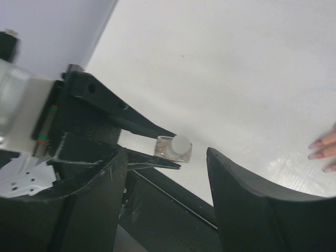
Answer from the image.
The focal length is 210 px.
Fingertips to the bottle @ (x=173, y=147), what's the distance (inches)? 1.6 inches
